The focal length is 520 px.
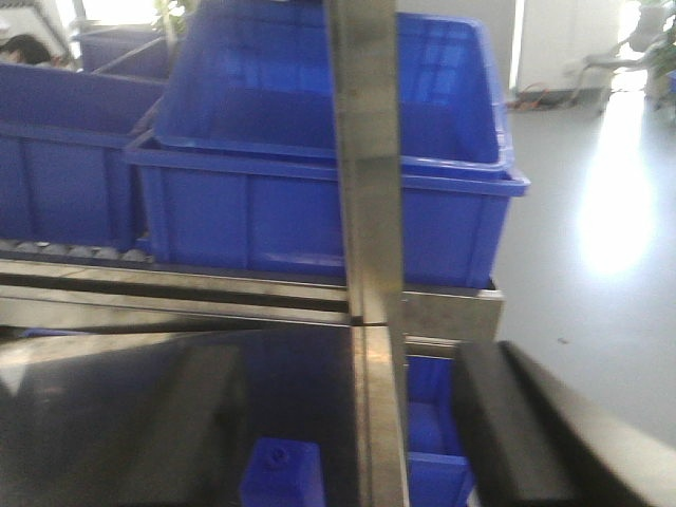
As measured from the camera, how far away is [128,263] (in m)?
0.662

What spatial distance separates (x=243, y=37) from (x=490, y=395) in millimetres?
834

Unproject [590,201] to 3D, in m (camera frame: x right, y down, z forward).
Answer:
(1.404, -0.201, 2.930)

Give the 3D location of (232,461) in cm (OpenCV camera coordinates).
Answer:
(-2.2, 4.6, 10.7)

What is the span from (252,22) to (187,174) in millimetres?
335

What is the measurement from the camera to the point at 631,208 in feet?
9.202

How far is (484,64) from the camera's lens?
0.751 meters

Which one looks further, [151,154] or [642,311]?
[642,311]

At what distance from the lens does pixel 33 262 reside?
2.134 feet

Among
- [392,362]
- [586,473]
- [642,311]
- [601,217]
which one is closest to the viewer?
[586,473]

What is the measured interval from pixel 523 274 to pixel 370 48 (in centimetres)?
196.8

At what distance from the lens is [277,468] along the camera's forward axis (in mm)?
352

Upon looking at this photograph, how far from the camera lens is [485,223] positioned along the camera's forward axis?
65.2 centimetres

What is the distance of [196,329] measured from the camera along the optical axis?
0.640 m

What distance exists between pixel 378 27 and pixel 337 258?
0.960 feet

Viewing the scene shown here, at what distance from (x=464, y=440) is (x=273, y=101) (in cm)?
80.3

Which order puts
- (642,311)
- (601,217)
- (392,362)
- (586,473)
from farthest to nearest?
1. (601,217)
2. (642,311)
3. (392,362)
4. (586,473)

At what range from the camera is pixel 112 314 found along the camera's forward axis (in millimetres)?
633

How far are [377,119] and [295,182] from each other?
0.491ft

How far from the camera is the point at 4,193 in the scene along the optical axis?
2.234 feet

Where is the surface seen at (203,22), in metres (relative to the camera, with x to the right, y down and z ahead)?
(-0.198, -0.313, 0.765)

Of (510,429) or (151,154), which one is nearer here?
(510,429)

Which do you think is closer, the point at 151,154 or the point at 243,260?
the point at 151,154
